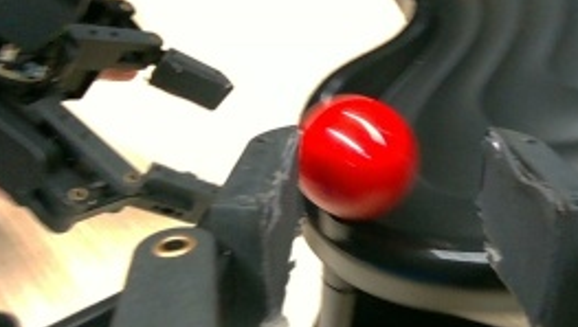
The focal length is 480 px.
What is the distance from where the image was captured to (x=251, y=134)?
326 millimetres

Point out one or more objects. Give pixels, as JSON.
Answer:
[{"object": "red ball", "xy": [357, 156]}]

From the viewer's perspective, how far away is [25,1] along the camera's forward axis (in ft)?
0.538

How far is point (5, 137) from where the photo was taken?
176mm

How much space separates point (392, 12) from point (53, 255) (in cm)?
32.7

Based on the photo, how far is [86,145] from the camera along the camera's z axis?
0.195 metres

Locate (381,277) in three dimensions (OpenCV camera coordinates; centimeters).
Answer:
(2.8, 3.4, 14.0)

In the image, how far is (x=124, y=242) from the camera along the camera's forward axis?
276 millimetres

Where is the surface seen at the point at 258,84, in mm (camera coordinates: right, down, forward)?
(-22, -60, 360)

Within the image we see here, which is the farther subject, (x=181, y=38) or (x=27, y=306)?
(x=181, y=38)

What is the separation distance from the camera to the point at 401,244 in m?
0.136

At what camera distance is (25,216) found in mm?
290

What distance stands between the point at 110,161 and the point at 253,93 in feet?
0.560

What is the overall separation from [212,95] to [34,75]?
97 millimetres

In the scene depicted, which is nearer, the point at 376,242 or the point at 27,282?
the point at 376,242

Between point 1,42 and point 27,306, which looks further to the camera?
point 27,306

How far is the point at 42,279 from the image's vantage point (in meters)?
0.263

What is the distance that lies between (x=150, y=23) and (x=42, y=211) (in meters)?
0.268
